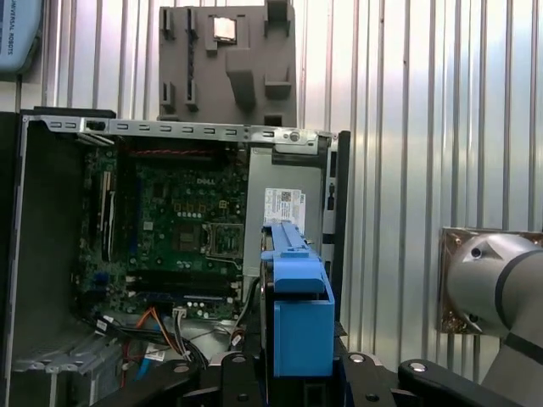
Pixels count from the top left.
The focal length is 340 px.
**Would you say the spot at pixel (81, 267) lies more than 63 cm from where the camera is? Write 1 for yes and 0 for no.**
0

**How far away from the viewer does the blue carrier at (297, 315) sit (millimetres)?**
about 111 mm

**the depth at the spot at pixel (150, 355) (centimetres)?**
about 44.2 cm

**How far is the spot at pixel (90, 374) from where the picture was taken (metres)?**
about 0.360 m

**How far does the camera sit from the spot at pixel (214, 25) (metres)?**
about 0.499 m

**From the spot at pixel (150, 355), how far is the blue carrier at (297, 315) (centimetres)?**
about 40.4 cm

